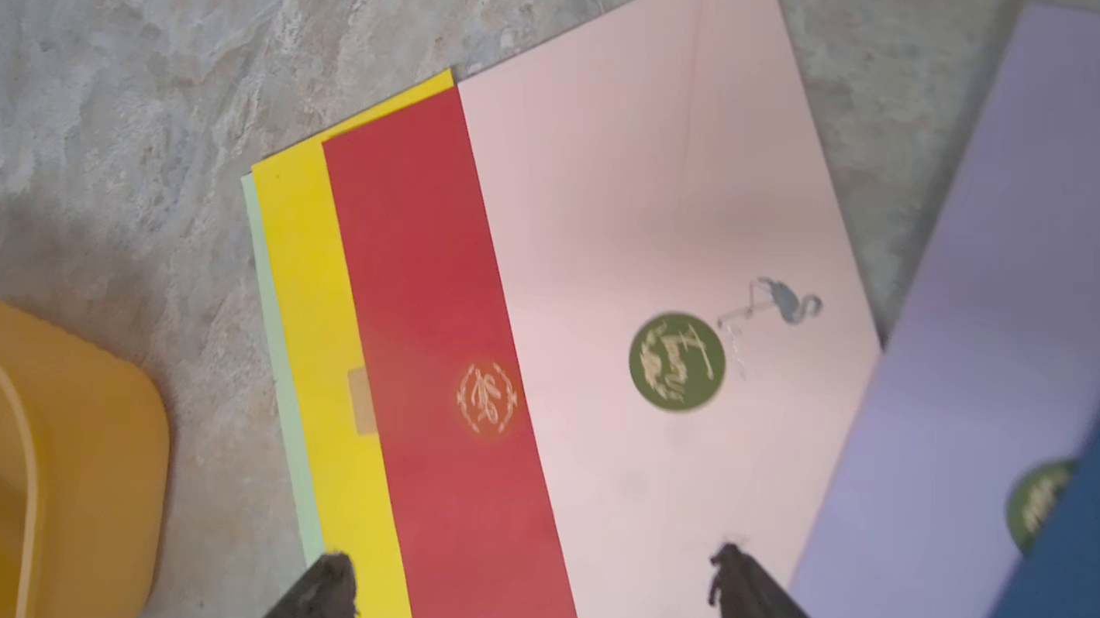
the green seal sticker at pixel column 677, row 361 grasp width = 3.1 centimeters
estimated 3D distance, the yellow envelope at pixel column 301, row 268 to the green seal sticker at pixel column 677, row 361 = 17.2 centimeters
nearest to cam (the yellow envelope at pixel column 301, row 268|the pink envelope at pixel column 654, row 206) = The pink envelope
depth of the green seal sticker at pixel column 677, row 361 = 17.6 centimeters
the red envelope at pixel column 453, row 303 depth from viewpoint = 21.1 centimeters
